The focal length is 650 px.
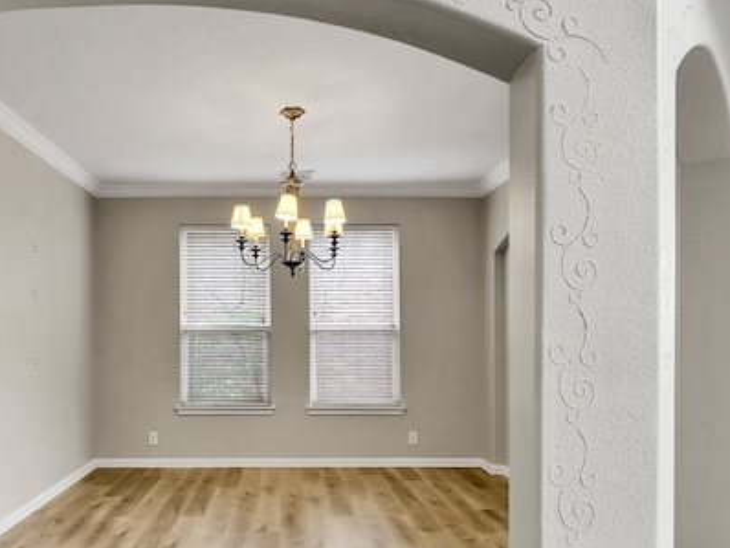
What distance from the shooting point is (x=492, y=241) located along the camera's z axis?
626 centimetres

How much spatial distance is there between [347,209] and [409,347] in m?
1.46

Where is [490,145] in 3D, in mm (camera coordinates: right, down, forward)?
(925, -953, 5155)

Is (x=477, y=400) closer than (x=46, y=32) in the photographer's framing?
No

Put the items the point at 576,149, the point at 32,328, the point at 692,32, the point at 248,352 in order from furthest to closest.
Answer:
1. the point at 248,352
2. the point at 32,328
3. the point at 692,32
4. the point at 576,149

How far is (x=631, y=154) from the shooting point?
1.79 meters

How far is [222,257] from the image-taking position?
6.21m

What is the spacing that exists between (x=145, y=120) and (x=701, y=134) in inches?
125

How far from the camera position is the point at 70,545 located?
11.8 ft

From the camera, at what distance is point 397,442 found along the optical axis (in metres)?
6.25

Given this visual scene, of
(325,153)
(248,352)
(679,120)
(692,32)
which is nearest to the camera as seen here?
(692,32)

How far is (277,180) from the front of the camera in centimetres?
600

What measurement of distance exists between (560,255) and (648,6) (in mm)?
680

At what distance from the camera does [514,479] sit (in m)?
1.91

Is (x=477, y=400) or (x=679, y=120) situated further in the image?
(x=477, y=400)

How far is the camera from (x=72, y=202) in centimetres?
538

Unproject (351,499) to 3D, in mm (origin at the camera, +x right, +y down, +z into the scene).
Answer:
(-112, 1761, 4922)

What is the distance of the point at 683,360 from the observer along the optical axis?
121 inches

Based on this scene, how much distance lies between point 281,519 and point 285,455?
6.02 ft

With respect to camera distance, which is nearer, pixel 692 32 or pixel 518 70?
pixel 518 70

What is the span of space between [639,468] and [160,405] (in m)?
5.09

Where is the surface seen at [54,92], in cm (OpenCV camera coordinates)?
(-184, -107, 375)

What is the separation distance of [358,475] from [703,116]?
13.4ft
